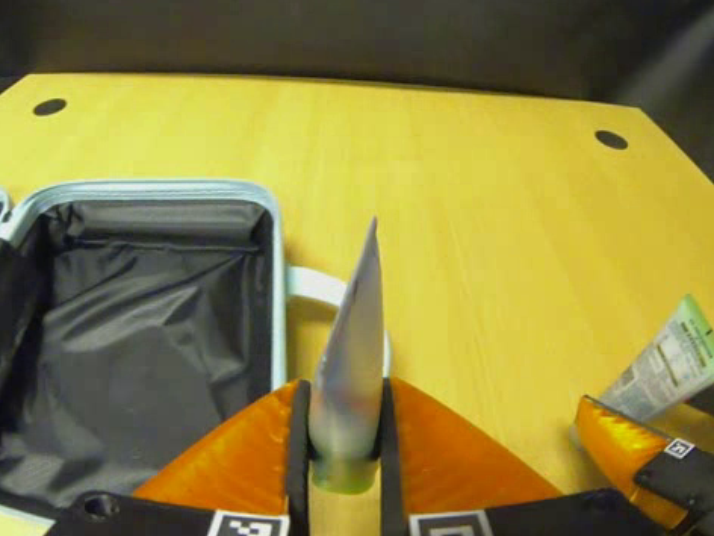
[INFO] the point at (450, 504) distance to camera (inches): 3
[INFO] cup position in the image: Not in view.
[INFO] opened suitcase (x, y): (34, 339)
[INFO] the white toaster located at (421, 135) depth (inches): Not in frame.
